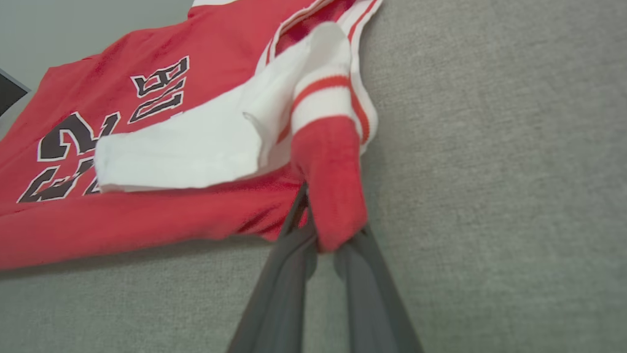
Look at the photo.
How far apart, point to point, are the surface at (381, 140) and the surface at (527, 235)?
68 mm
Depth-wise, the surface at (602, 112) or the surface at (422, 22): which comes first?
The surface at (602, 112)
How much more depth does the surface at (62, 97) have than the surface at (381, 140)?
158 mm
